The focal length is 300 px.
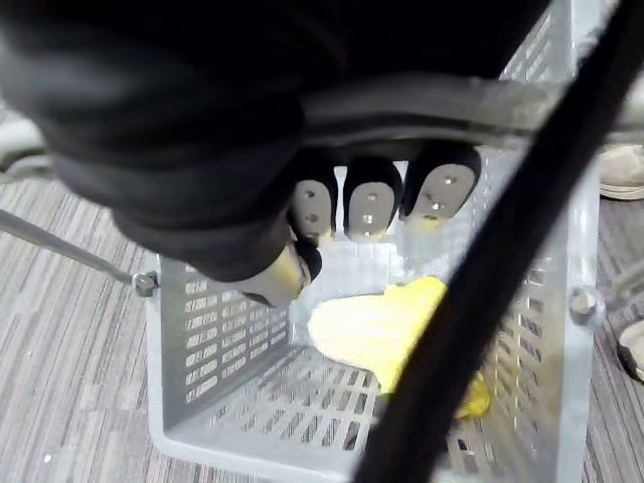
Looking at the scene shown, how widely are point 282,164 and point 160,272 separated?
0.195 m

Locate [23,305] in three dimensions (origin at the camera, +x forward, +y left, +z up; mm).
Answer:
(835, 808, -146)

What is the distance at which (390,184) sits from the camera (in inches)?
3.48

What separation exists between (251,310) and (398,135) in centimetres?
28.5

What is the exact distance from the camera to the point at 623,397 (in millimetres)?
478

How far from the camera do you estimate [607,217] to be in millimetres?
586

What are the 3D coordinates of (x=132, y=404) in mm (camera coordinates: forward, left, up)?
(662, 397, -330)

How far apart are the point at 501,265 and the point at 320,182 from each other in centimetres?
5.0

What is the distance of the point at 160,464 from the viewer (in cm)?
59.2

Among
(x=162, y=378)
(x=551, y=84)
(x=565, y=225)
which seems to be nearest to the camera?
(x=551, y=84)

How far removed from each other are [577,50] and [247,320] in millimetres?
321

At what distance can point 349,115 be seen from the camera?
0.067 m

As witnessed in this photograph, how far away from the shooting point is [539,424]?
0.180 m

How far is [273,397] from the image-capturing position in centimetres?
29.4

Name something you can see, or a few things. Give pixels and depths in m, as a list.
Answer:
- basket (202, 322): 0.267 m
- handle (473, 106): 0.066 m

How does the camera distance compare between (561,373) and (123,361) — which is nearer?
(561,373)

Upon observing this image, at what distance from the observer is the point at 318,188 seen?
0.088 meters

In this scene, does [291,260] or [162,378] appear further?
[162,378]
